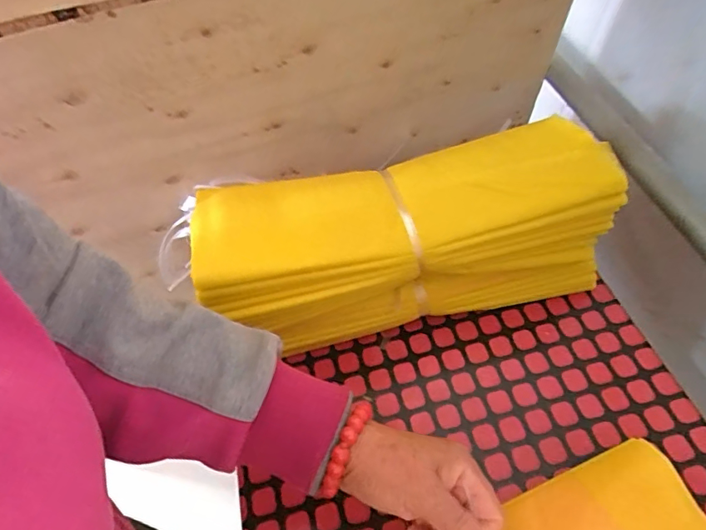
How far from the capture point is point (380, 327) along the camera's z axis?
1.558ft

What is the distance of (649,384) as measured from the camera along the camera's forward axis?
1.488ft

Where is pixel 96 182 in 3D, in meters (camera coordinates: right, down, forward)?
(-0.274, -0.088, 0.511)

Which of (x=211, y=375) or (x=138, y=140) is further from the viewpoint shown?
(x=138, y=140)

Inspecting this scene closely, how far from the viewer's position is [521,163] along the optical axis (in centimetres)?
44.1

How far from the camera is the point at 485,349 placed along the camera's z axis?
1.585 feet

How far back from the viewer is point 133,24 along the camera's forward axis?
399mm

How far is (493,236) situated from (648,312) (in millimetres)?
463

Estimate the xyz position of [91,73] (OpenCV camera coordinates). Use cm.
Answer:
(-23.0, -16.8, 42.0)

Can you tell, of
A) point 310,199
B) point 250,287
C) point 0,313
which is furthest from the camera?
point 310,199

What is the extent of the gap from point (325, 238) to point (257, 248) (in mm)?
56

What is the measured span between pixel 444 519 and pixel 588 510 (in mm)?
97

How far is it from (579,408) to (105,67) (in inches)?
20.76

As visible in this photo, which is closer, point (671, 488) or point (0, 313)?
point (0, 313)

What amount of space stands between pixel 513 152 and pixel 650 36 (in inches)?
18.17

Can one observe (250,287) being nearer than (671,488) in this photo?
No

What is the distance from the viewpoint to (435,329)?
1.628 ft

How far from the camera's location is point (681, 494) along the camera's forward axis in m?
0.30

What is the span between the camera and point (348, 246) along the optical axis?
1.296ft

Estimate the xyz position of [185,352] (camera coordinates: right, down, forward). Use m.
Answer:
(-0.106, 0.055, 0.301)

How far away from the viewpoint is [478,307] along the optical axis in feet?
1.60

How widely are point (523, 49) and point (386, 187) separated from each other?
14.46 inches

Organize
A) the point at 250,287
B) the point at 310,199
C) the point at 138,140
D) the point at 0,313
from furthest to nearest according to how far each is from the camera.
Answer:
the point at 138,140
the point at 310,199
the point at 250,287
the point at 0,313
